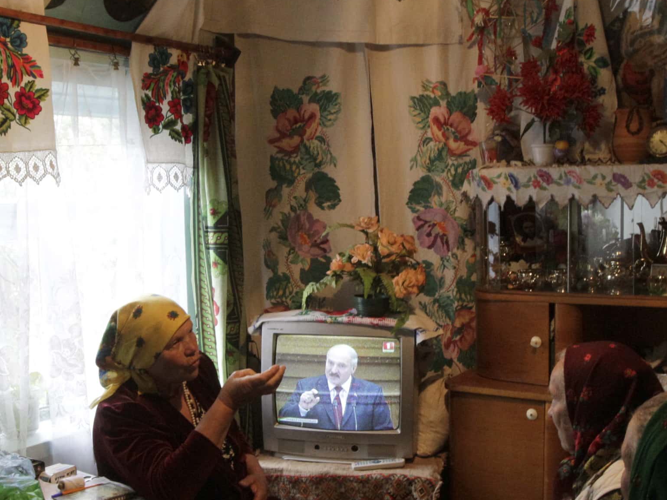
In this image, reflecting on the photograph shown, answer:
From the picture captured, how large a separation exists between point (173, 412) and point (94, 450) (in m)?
0.24

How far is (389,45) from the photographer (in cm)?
341

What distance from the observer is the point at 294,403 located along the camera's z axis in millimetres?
3063

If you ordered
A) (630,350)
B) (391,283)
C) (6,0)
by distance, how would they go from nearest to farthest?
(630,350)
(6,0)
(391,283)

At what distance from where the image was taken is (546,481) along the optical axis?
2877 mm

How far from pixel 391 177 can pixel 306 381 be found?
0.88m

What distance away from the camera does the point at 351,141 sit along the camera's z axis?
3.48m

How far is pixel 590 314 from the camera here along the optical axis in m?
3.04

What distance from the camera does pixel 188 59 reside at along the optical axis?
10.6 ft

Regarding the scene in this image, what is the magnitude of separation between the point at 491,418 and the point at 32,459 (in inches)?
56.3

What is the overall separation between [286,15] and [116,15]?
2.34 feet

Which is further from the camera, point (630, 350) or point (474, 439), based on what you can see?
point (474, 439)

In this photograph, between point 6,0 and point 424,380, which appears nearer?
point 6,0

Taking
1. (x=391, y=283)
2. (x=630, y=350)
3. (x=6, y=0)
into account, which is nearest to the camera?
(x=630, y=350)

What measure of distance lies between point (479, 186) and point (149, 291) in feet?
3.91

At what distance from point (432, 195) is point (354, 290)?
46cm

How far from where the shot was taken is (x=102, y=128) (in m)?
3.01

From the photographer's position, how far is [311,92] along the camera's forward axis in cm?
351

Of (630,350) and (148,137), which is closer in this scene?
(630,350)

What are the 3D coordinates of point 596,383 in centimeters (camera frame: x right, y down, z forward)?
(54, 28, 183)

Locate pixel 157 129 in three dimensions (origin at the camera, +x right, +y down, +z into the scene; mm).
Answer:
(-584, -399, 3117)

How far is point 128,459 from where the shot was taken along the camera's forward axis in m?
2.35

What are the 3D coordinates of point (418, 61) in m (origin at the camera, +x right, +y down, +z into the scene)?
(0.31, -0.68, 3.39)
